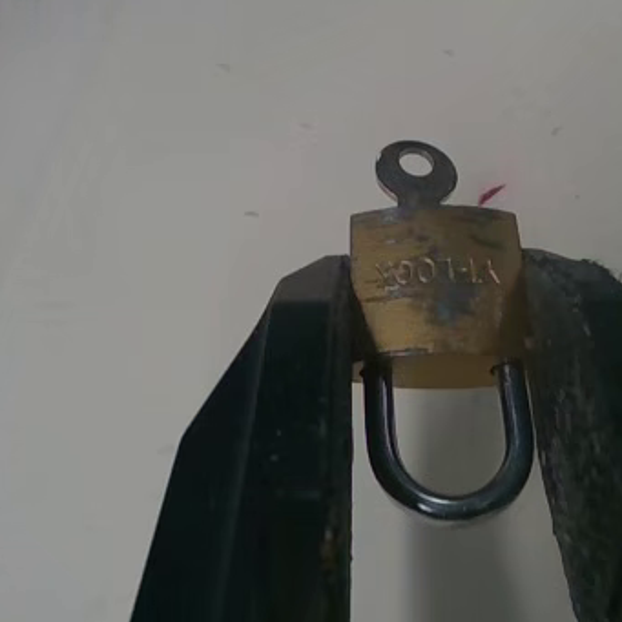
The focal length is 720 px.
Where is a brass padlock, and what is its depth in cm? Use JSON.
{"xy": [438, 290], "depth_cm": 8.9}
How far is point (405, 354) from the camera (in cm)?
8.6
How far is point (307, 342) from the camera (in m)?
0.073
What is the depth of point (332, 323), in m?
0.076
